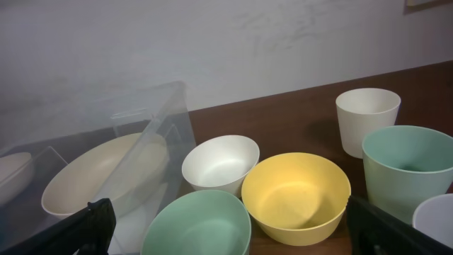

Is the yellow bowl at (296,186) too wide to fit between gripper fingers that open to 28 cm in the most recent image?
No.
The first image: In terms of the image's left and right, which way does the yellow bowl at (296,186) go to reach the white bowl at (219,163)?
Left.
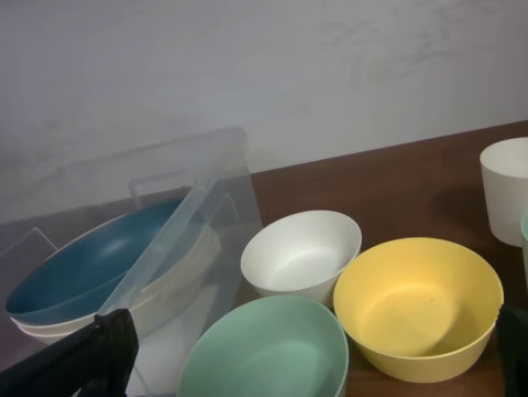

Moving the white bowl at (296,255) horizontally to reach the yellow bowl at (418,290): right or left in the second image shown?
Right.
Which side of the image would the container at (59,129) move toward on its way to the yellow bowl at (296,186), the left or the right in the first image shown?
Right.
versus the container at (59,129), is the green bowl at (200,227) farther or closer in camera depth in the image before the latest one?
Closer.
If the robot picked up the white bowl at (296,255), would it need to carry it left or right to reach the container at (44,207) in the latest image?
Left.
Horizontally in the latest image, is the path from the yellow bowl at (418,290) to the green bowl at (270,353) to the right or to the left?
Left.
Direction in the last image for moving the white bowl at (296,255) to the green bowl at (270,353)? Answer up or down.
Down.
